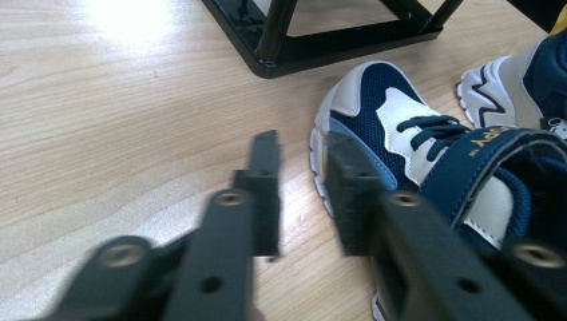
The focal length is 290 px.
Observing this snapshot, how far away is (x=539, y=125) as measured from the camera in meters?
0.230

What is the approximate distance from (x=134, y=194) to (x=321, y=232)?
0.360ft

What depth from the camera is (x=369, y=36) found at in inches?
11.43

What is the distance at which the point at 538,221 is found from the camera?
13.8 centimetres

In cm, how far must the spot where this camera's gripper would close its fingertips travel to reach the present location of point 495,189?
7.9

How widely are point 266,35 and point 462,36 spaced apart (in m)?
0.312

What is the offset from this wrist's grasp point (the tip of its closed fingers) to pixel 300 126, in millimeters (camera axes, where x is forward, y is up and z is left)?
(109, 21, -8)

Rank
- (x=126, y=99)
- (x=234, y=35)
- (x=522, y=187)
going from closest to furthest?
(x=522, y=187) < (x=126, y=99) < (x=234, y=35)

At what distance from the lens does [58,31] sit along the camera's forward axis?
0.196 metres

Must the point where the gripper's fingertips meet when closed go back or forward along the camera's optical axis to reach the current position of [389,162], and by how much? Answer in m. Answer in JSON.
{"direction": "forward", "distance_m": 0.043}

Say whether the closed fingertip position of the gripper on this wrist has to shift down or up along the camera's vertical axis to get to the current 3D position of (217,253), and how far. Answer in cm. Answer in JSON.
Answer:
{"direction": "down", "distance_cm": 2.4}

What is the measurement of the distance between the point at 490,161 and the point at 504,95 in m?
0.198

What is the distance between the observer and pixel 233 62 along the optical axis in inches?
9.07

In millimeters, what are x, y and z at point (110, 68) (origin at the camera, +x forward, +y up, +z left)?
(193, 62, 116)

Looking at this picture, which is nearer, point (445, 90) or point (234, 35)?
point (234, 35)

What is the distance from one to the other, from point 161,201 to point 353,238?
115 mm

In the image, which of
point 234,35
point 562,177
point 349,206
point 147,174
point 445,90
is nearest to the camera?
point 349,206

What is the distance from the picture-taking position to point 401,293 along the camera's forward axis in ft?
0.214

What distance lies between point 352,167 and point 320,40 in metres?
0.205

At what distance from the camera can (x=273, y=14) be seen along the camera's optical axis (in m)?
0.197

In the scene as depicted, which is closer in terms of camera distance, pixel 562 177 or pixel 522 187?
pixel 522 187

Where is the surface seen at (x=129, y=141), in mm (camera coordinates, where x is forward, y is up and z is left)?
(172, 12, 92)

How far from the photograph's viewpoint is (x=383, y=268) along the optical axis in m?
0.073

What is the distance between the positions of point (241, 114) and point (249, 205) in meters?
0.141

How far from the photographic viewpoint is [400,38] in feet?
1.014

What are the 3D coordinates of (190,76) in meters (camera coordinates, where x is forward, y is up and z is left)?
(0.210, 0.061, 0.067)

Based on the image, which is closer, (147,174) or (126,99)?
(147,174)
